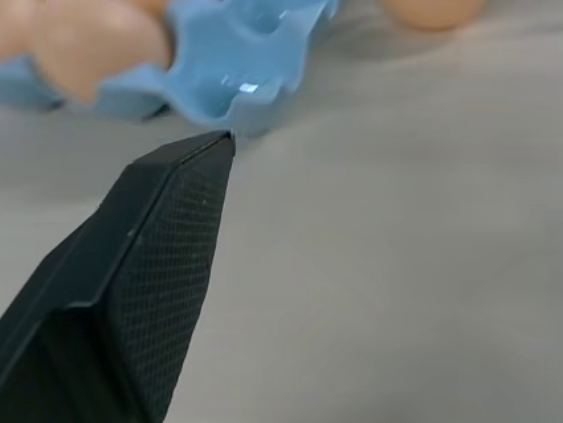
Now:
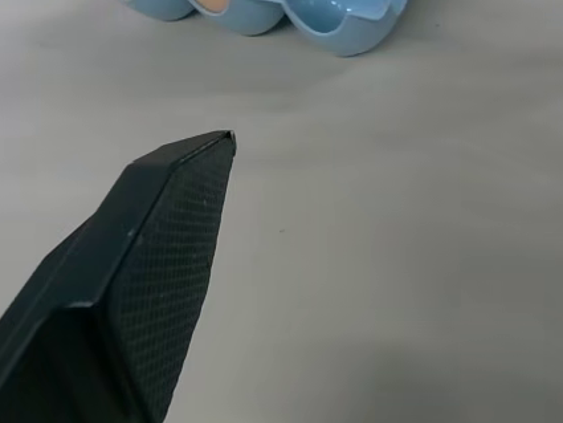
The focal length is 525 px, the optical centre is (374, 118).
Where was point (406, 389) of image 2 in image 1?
out of view
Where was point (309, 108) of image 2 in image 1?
hidden
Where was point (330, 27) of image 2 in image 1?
[219, 111]
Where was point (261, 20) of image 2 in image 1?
[138, 110]
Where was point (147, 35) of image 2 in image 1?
[11, 131]
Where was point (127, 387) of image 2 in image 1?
on the gripper
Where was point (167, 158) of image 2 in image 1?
on the gripper
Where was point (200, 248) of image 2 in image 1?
on the gripper
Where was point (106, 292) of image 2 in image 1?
on the gripper
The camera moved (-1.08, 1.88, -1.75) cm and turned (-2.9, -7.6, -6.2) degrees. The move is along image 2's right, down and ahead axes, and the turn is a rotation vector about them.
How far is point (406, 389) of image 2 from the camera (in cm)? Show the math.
In image 1: out of view, so can't triangulate
Estimated depth ≈ 10.7 cm
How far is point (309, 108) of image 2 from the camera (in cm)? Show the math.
In image 1: hidden, so can't triangulate
Estimated depth ≈ 19.2 cm
